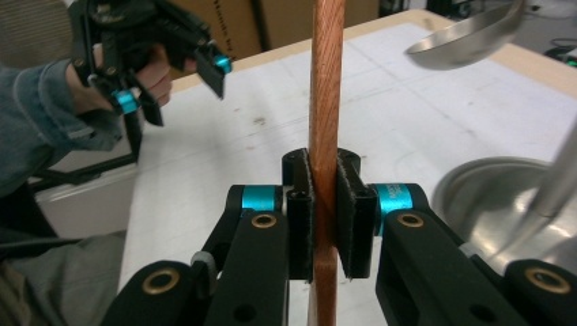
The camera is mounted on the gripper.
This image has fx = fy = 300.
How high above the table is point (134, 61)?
It's 5.2 inches up.

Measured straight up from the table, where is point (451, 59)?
It's 5.1 inches up.

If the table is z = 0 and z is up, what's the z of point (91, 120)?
Its height is 2.4 inches.

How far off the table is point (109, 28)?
Its height is 6.7 inches.

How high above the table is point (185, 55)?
Its height is 5.2 inches.

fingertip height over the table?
I'd estimate 5.6 inches.

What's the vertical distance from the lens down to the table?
The camera is at 8.8 inches.

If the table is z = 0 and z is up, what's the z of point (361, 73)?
It's 0.0 inches up.

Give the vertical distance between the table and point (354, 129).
It's 0.0 inches up.

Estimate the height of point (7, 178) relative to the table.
Its height is 1.4 inches.

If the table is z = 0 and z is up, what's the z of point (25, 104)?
It's 4.2 inches up.

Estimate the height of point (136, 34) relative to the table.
It's 6.2 inches up.

